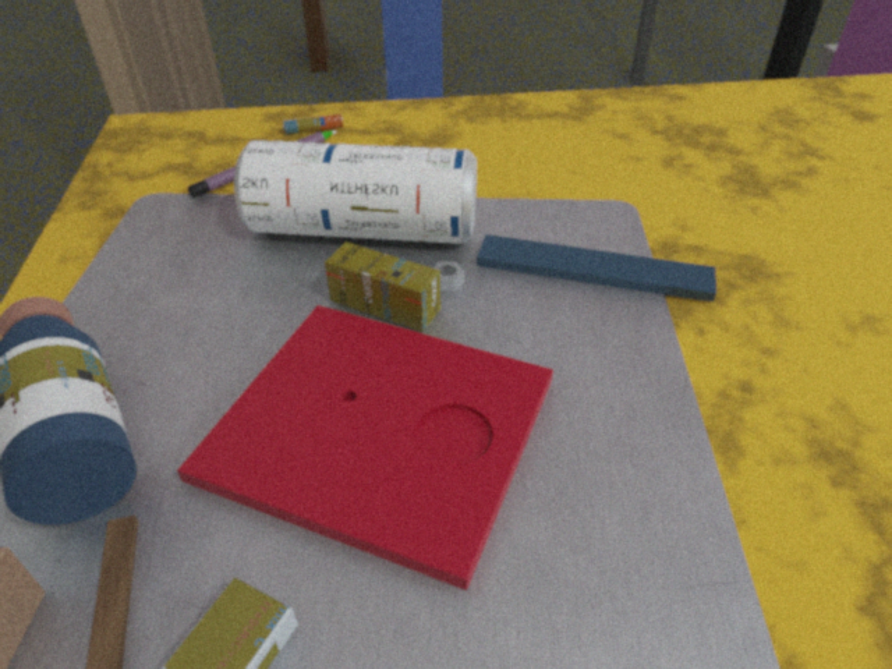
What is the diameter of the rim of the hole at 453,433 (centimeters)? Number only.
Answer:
3.4
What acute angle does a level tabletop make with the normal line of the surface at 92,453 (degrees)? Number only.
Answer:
0
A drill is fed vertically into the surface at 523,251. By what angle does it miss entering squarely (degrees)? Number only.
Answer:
0
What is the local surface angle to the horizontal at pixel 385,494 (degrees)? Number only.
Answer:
0
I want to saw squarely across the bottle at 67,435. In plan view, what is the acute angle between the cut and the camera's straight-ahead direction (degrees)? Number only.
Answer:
59
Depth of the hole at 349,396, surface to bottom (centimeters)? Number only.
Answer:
0.5
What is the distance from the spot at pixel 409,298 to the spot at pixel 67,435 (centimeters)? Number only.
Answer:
15.9
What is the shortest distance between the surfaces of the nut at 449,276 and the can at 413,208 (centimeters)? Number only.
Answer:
1.6
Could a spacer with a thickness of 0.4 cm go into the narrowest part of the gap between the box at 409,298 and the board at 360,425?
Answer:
yes
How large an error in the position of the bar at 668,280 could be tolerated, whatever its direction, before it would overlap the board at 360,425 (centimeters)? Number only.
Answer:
7.2
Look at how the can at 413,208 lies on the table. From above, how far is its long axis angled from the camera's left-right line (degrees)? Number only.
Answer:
6
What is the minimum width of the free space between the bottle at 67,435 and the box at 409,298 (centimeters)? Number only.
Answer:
11.2
